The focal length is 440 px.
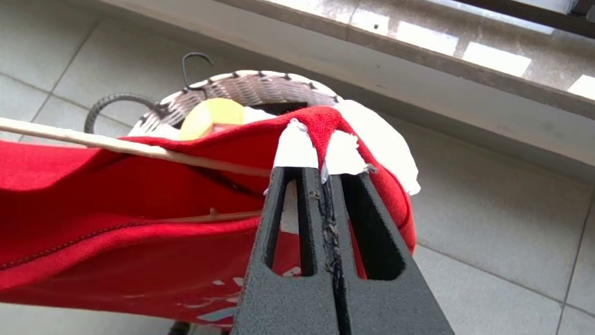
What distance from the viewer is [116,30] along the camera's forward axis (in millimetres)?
1126

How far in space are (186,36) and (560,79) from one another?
0.779 meters

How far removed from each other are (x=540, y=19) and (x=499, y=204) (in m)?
0.373

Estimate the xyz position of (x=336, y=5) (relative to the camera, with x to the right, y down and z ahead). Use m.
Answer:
(0.065, -0.275, 0.755)

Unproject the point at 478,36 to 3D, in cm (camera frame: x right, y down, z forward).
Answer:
(28.6, -20.7, 71.1)

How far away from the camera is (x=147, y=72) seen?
1075mm

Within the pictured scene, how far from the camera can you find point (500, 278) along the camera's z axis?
85.2 centimetres

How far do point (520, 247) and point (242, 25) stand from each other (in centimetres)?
69.3

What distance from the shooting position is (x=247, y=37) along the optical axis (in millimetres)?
933

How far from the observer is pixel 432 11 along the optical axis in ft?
2.409

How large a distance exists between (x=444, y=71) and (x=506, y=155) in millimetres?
295

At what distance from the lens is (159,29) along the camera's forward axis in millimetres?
1079

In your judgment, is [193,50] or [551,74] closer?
[551,74]

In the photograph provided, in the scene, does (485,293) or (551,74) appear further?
(485,293)

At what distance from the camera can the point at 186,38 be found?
1057 mm

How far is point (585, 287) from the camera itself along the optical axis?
833 millimetres

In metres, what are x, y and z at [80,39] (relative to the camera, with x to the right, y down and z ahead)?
(-0.566, -0.334, 1.129)

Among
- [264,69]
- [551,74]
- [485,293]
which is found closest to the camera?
[551,74]

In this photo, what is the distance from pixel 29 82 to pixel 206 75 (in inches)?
18.55

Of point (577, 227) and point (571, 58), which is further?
point (577, 227)

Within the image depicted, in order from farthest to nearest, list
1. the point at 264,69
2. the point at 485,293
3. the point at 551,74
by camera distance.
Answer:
the point at 264,69 → the point at 485,293 → the point at 551,74

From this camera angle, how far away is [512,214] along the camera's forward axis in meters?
0.888

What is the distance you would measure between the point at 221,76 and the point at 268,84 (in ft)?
0.239
